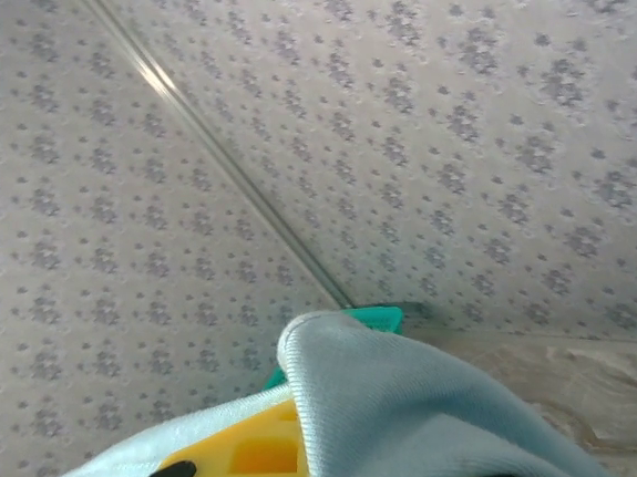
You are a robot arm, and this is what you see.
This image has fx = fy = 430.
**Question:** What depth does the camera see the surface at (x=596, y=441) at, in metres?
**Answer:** 0.483

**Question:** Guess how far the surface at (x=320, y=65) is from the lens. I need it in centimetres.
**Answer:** 57.6

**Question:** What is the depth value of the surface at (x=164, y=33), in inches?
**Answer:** 29.0

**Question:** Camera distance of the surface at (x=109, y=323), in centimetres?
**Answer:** 72.5

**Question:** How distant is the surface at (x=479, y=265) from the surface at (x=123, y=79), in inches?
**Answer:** 27.3

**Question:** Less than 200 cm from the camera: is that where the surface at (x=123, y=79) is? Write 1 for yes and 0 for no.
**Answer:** 1

